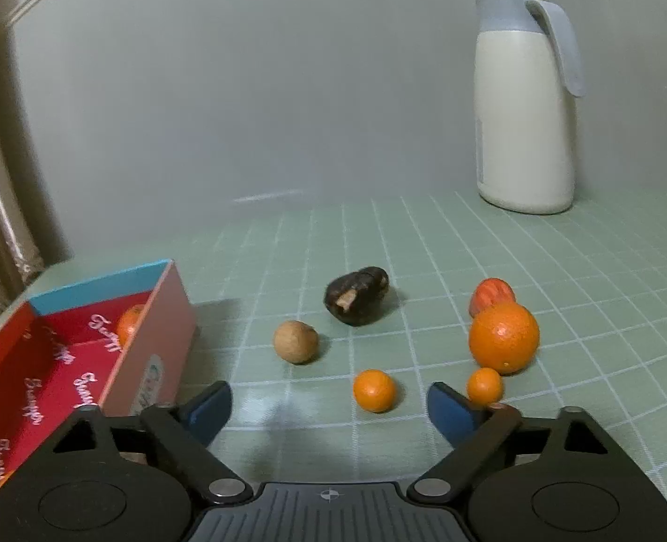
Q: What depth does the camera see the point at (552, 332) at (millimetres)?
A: 193
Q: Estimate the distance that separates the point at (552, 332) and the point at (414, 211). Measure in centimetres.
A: 23.4
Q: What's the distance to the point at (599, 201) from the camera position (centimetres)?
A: 37.6
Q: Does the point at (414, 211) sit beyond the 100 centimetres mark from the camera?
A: No.
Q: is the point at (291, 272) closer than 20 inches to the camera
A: Yes.
